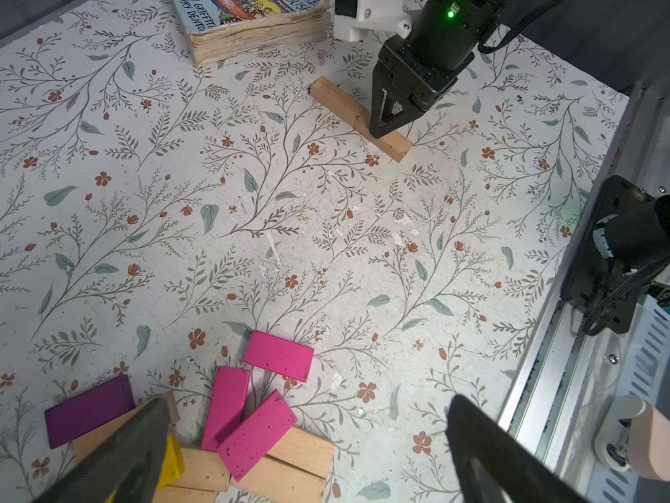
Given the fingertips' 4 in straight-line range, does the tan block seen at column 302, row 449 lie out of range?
yes

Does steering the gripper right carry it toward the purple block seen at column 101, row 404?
no

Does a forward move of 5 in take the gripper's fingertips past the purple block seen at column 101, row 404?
yes

